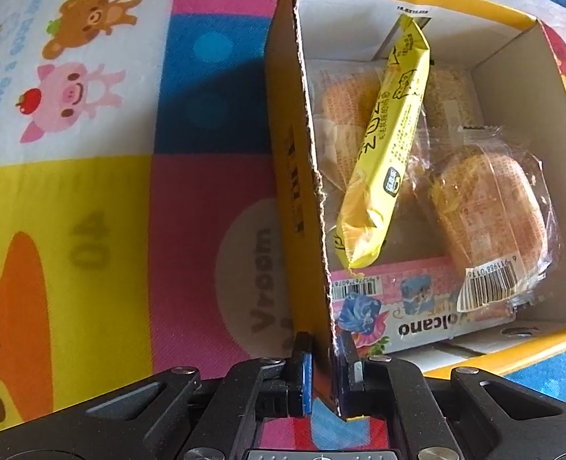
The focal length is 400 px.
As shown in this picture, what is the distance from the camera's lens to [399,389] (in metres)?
0.080

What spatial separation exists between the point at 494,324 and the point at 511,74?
154 mm

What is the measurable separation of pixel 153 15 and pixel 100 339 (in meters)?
0.195

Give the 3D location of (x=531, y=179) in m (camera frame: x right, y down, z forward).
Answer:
(0.128, -0.028, 0.177)

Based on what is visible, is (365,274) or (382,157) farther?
(365,274)

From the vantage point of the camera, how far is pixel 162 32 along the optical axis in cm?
21.7

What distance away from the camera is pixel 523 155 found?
0.184 m

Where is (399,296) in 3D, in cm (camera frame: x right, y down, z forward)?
(5.8, 3.3, 19.1)

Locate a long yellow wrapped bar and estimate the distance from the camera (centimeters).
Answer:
(386,146), 16.1 centimeters

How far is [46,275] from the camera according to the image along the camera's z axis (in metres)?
0.187

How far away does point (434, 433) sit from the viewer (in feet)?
0.202

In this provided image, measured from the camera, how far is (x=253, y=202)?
8.34 inches

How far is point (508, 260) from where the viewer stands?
6.49 inches

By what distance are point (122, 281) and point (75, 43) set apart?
0.510 feet

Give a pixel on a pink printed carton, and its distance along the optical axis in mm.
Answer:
(418, 302), 192 mm

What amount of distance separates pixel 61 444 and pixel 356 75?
0.203m

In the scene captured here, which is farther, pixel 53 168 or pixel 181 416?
pixel 53 168

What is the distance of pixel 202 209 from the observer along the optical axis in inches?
8.14
